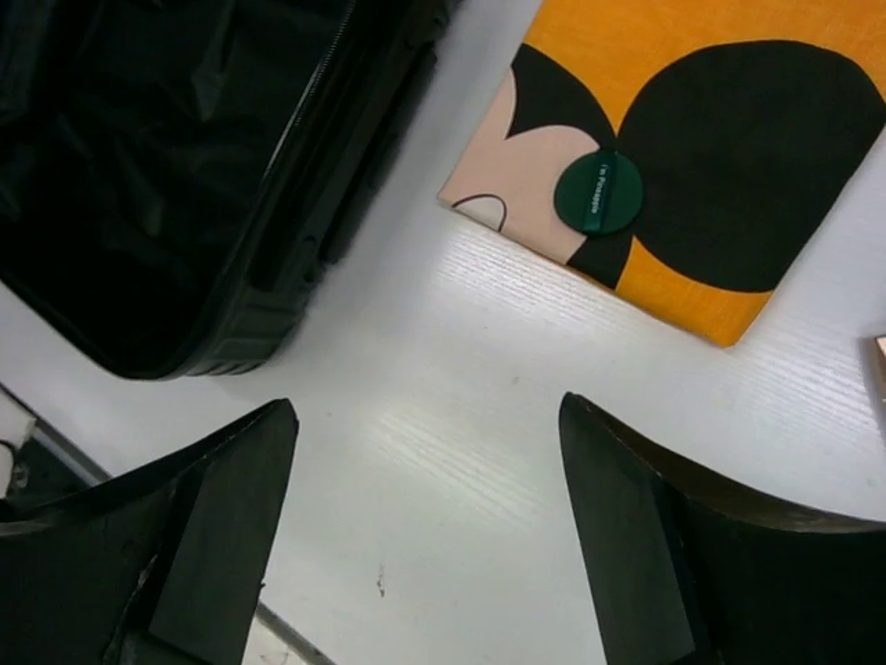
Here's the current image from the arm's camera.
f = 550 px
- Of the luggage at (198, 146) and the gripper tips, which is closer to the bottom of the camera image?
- The gripper tips are closer to the bottom edge than the luggage at (198, 146).
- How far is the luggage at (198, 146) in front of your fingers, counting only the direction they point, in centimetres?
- Around 33.3 cm to go.
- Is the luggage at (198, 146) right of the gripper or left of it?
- From what I can see, left.
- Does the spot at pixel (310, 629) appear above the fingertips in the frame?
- No.
